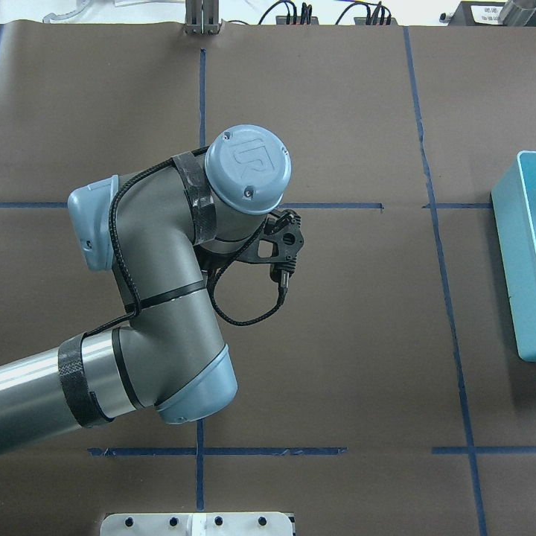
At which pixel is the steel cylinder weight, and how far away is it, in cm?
(514, 13), 107.6 cm
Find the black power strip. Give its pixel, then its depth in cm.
(280, 13), 118.3 cm
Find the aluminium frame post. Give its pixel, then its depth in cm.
(202, 17), 99.2 cm
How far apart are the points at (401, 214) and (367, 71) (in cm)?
30.7
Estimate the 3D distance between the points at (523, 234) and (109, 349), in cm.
67.9
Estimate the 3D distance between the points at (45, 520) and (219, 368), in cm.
45.6
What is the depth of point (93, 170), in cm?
92.2
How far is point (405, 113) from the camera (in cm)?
96.9
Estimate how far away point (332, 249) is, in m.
0.870
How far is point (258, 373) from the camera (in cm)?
79.6
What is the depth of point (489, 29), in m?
1.040
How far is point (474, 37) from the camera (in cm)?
103.1
